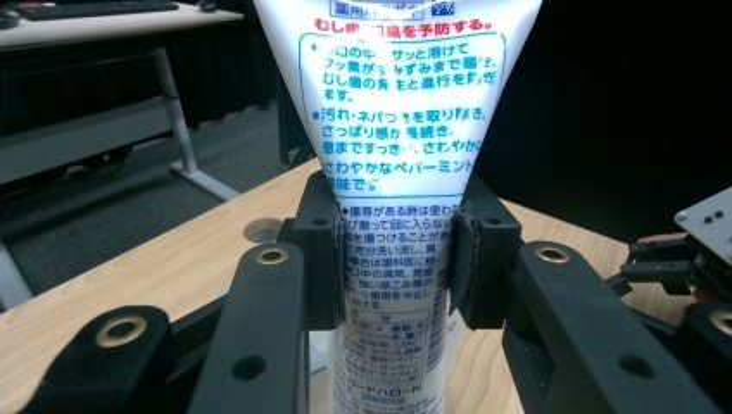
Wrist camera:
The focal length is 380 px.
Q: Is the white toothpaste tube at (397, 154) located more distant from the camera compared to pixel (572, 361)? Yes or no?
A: Yes
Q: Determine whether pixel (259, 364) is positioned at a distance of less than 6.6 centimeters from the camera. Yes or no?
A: Yes
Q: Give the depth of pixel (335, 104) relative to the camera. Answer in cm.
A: 8.3 centimeters
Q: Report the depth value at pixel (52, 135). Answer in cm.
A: 131.0 centimeters
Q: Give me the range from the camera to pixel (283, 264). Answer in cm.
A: 7.3 centimeters
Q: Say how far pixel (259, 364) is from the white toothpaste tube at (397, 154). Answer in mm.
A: 52 millimeters
